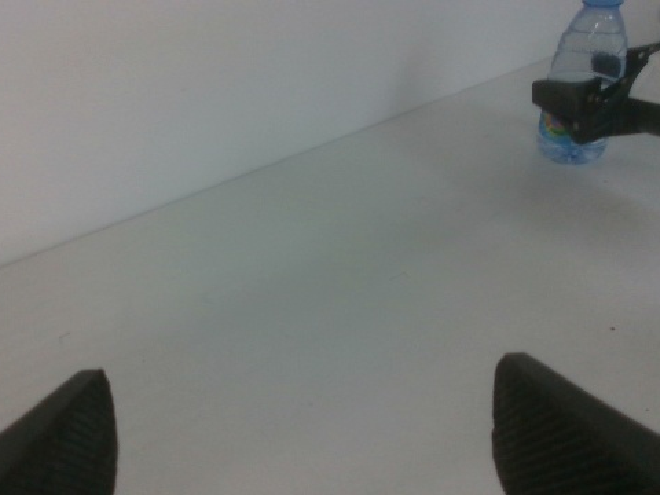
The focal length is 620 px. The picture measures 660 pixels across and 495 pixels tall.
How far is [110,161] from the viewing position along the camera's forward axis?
0.556 metres

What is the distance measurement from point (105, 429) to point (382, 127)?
24.50 inches

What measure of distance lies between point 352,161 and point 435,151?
85 mm

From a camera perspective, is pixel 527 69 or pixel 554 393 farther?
pixel 527 69

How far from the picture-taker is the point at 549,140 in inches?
24.13

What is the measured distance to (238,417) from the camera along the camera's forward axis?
0.415m

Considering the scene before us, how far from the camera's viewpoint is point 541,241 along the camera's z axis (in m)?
0.535

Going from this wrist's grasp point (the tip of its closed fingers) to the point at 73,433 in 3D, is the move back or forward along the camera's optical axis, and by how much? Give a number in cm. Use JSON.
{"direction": "back", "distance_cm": 2.5}

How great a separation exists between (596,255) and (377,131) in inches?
10.79

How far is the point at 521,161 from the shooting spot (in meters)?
0.628

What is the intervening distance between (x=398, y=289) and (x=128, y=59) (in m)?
0.293

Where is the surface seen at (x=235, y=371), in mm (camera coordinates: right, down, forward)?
(-68, 90, 445)

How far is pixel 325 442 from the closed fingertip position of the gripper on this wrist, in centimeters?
29.3

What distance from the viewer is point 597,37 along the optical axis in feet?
1.768

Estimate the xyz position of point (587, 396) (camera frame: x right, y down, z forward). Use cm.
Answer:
(4.0, 2.4, 10.1)

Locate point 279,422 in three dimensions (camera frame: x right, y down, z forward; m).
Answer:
(-0.033, 0.116, 0.410)

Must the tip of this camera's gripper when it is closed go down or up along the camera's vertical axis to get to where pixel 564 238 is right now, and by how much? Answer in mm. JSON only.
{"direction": "up", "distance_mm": 38}

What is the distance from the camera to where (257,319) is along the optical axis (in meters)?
0.484

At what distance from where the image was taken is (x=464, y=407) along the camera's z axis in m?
0.413

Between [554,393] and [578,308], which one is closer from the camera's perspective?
[554,393]

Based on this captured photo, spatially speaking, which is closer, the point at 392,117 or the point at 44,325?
the point at 44,325

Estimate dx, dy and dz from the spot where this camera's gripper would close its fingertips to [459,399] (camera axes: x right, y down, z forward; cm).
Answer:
(8.9, 6.9, 29.8)

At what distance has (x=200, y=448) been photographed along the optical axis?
0.398m

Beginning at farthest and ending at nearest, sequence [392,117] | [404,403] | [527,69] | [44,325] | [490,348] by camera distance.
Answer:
[527,69] > [392,117] > [44,325] > [490,348] > [404,403]

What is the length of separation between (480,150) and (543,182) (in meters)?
0.078

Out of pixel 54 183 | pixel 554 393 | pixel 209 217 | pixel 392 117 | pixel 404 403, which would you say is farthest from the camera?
pixel 392 117

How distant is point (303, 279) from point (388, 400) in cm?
13.8
